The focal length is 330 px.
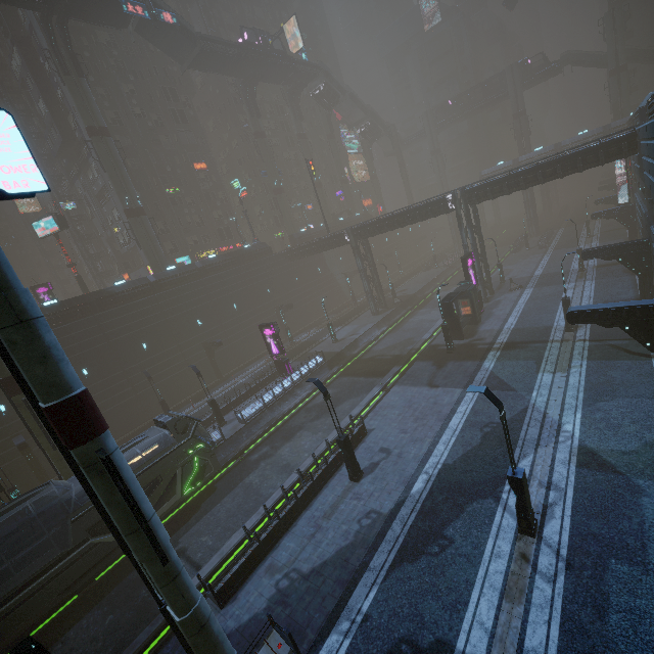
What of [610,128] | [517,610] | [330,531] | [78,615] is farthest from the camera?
[610,128]

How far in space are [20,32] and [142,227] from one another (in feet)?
92.7

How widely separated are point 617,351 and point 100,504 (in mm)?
25891

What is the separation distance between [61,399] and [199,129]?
59.4m

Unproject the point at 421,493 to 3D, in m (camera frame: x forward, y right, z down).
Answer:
(14.46, 4.18, 7.34)

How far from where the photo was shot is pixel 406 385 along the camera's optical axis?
78.1ft

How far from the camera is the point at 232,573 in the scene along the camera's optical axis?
506 inches

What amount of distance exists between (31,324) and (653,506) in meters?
18.5

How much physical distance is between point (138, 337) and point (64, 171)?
35.4 meters

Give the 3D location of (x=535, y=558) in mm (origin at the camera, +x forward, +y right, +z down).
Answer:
(10617, 6785, 7515)

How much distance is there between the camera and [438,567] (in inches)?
444

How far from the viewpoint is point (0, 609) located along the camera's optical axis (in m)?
13.5

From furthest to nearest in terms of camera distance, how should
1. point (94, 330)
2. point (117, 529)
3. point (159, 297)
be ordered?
point (159, 297) > point (94, 330) > point (117, 529)

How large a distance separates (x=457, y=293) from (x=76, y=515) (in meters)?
28.8

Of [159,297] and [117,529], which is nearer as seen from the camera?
[117,529]

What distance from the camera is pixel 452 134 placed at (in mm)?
78812

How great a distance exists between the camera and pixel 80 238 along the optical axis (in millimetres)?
50344

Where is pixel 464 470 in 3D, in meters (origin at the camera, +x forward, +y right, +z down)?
(14.87, 6.25, 6.53)

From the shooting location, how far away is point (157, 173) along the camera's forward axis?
1816 inches

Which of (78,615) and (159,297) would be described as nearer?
(78,615)

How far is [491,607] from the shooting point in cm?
977

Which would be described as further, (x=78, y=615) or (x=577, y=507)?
(x=78, y=615)

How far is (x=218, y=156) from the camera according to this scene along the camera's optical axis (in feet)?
213
